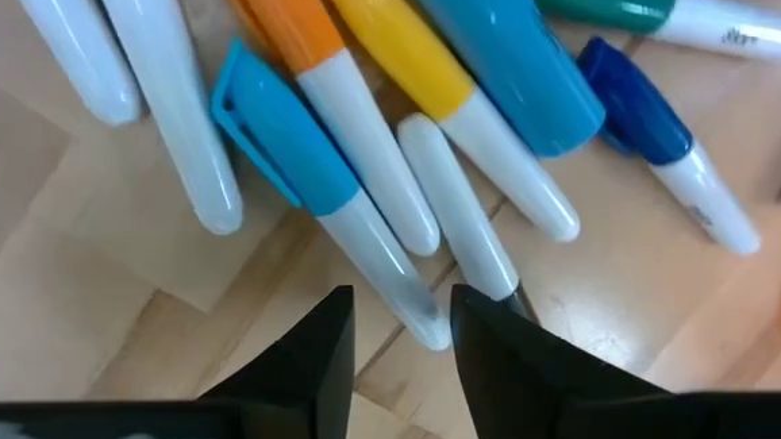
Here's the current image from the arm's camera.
From the wrist cam's point of view, where is the orange-capped white marker located at (406, 47) relative to the gripper's aim, horizontally and vertically? Reply in plain English. -> Go 0.3 cm left and 6.0 cm up.
on the wrist cam picture how far up or down is the blue cap located at (258, 110) from where the fingers aim
Reply in plain English. -> 4.8 cm up in the wrist view.
fingertips—the blue-capped marker located at (646, 130) distance? Reply in plain English. -> About 7.4 cm straight-line.
